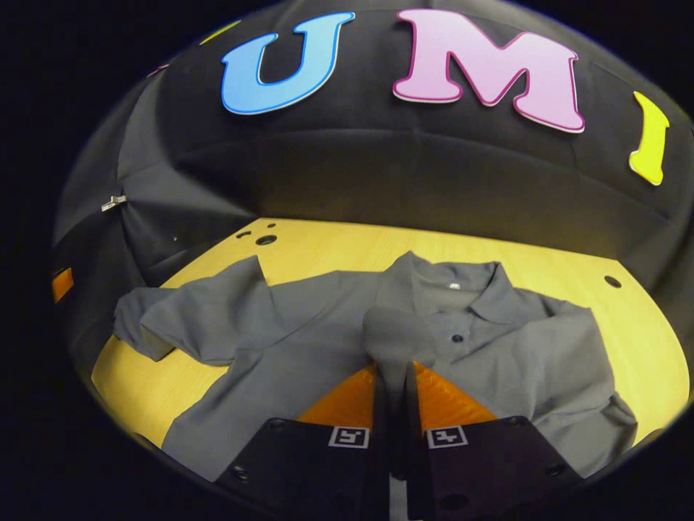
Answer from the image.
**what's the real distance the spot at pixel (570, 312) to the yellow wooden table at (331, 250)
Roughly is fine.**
Best guess: 45 cm.

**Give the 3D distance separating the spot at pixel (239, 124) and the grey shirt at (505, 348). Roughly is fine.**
About 67 cm, straight-line.

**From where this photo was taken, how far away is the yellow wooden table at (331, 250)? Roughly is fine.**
It's roughly 48 cm from the lens.

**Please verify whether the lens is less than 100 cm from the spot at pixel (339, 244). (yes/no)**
Yes.

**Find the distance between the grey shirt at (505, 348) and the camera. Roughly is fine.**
It's 20 cm away.

